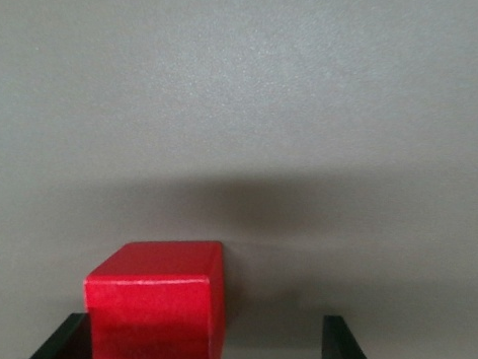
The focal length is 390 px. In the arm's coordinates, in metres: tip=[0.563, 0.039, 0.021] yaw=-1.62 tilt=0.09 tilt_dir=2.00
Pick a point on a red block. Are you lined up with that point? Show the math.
Red block: pixel (158, 319)
Going straight down, the gripper lands at: (208, 324)
Gap right in the image ≈ -0.016 m
Gap up in the image ≈ 0.012 m
Image right, in the arm's axes = (cos(yaw), sin(yaw)) = (cos(-1.62), sin(-1.62)) = (-0.049, -0.999)
Image up, in the arm's axes = (-sin(yaw), cos(yaw)) = (0.999, -0.049)
Move = gap right × image right + gap up × image up = -0.016 × (-0.049, -0.999) + 0.012 × (0.999, -0.049) = (0.013, 0.015) m
Goal = tip + move = (0.563, 0.039) + (0.013, 0.015) = (0.576, 0.054) m
Length of the move = √(0.013² + 0.015²) = 0.01985 m
Lined up (within 0.02 m)? 0.01985 < 0.02, so yes
